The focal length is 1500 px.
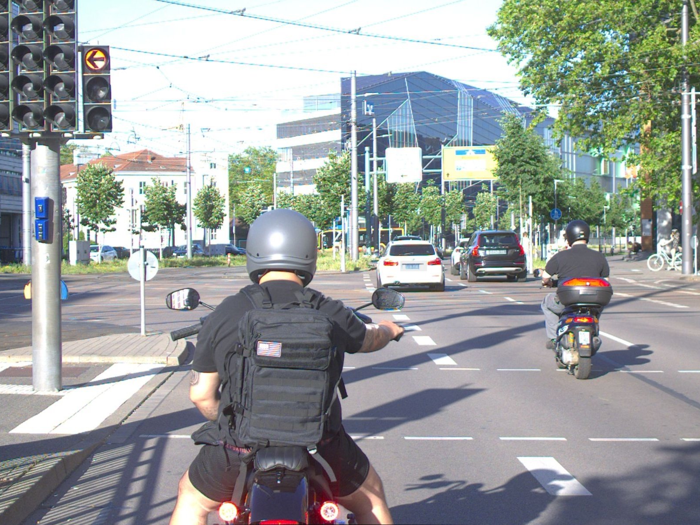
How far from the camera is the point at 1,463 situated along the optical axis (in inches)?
364

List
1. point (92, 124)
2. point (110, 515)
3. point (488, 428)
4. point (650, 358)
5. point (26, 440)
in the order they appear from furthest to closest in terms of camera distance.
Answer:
point (650, 358) → point (92, 124) → point (488, 428) → point (26, 440) → point (110, 515)

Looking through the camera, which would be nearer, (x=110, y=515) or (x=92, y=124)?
(x=110, y=515)

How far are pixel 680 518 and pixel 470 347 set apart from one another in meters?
12.0

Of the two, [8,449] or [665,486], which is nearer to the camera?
[665,486]

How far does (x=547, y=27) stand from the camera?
2496 inches

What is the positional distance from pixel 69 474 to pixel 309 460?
14.0ft

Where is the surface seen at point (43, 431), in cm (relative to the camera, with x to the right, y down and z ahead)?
(-231, 127, 1130)

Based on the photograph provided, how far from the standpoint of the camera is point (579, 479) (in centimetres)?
952

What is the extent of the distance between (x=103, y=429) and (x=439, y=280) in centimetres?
2909

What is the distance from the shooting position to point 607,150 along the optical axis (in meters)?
70.1

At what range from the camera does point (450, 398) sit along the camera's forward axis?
46.2ft

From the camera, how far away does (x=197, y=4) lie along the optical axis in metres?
30.8

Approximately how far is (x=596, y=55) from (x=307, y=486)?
64.8 metres

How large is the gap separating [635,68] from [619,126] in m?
4.67

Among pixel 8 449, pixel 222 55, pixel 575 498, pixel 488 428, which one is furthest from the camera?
pixel 222 55

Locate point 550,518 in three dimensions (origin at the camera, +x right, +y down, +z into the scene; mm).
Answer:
(1097, 1395, 8237)

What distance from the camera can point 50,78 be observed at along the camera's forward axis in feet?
44.8

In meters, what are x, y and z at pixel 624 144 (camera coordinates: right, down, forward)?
(11.94, -5.08, 65.22)

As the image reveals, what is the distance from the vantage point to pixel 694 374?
1706cm

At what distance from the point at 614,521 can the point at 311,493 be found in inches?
144

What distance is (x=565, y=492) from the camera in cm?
903

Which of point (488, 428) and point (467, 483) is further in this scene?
point (488, 428)
